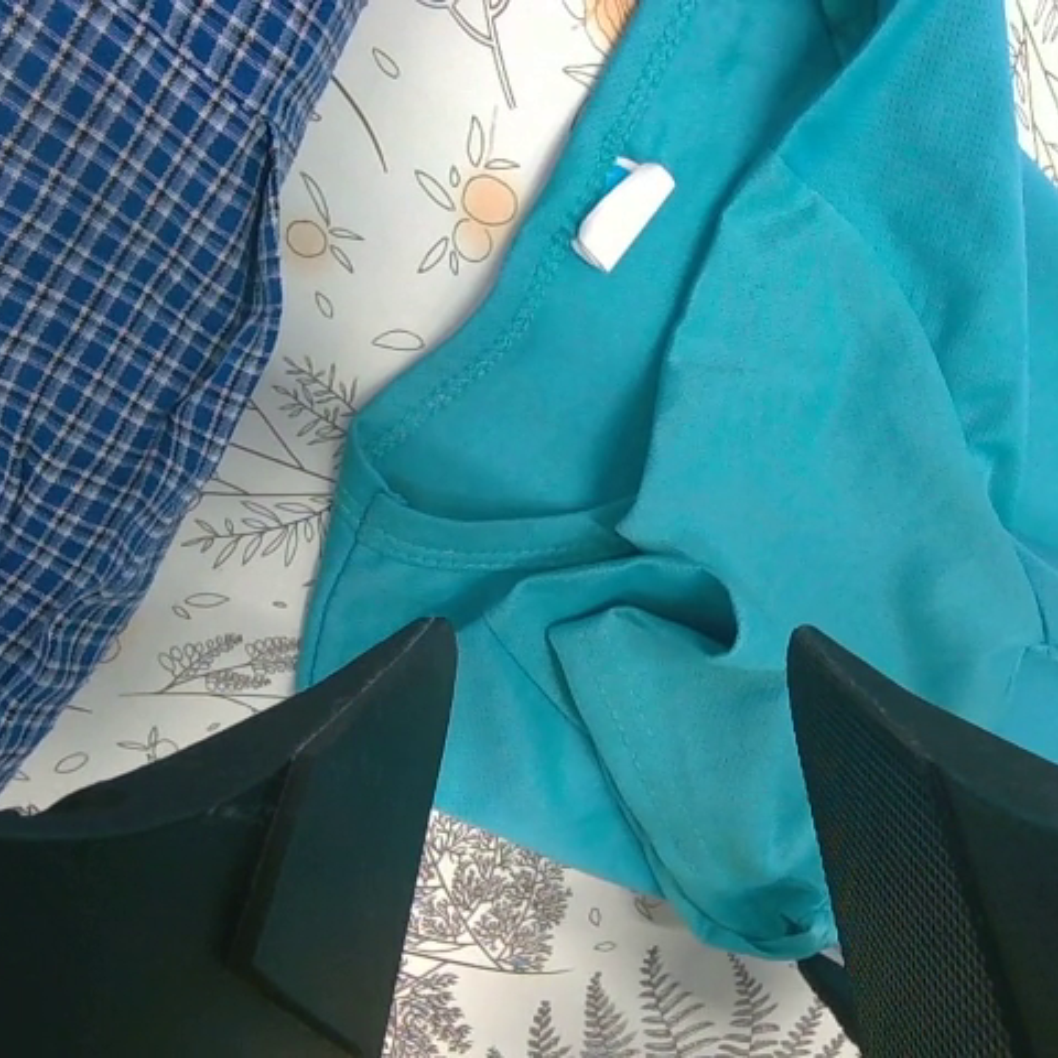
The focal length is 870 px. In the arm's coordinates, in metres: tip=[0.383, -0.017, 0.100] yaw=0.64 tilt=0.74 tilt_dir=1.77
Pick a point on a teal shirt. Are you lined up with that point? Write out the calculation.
Teal shirt: pixel (867, 397)
Going straight down, the gripper lands at: (511, 548)
Offset right in the image ≈ 0.100 m
Offset up in the image ≈ 0.035 m
Image right, in the arm's axes = (cos(yaw), sin(yaw)) = (cos(0.64), sin(0.64)) = (0.802, 0.597)
Image up, in the arm's axes = (-sin(yaw), cos(yaw)) = (-0.597, 0.802)
Move = offset right * image right + offset up * image up = 0.100 * (0.802, 0.597) + 0.035 * (-0.597, 0.802) = (0.059, 0.088) m
Target = tip + move = (0.383, -0.017) + (0.059, 0.088) = (0.442, 0.071) m
Distance to move = sqrt(0.059^2 + 0.088^2) = 0.106 m
Lined up (within 0.02 m)? 0.106 >= 0.02, so no
